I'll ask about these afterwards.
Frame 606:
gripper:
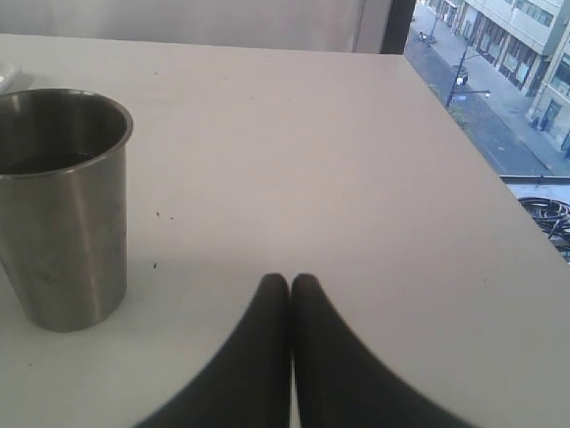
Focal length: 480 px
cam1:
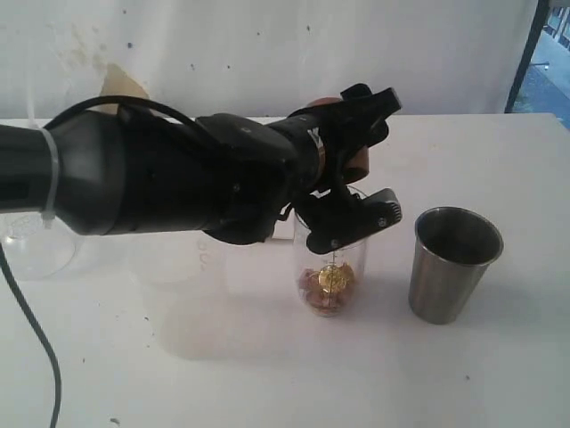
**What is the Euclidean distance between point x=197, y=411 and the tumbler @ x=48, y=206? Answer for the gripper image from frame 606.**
199 mm

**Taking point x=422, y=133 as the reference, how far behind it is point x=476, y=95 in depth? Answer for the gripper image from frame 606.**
1572 mm

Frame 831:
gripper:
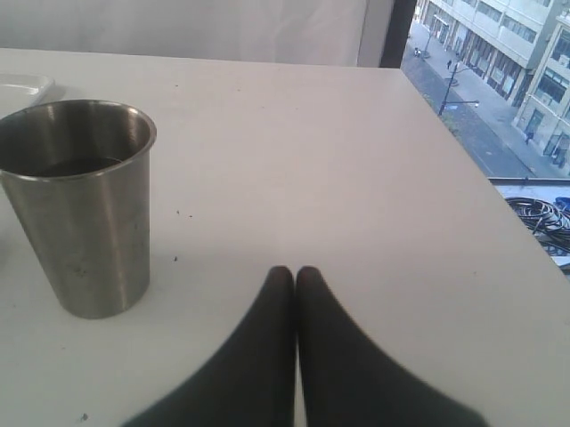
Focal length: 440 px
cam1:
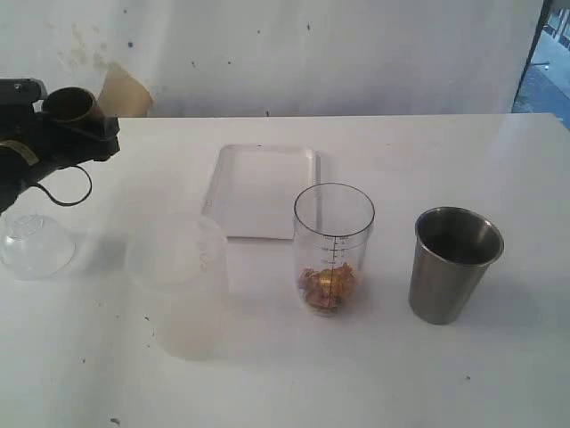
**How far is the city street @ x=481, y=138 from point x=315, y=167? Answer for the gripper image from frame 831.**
1769 mm

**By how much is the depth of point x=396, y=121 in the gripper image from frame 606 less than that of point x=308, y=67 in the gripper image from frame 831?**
160 mm

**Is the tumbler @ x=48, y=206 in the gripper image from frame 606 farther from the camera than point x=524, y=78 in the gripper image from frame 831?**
No

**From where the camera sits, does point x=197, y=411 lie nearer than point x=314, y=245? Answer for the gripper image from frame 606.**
Yes

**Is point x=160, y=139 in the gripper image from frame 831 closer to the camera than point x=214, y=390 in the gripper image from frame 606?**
No

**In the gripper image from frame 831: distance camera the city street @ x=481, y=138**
2006 mm

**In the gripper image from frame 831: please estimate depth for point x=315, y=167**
478 mm

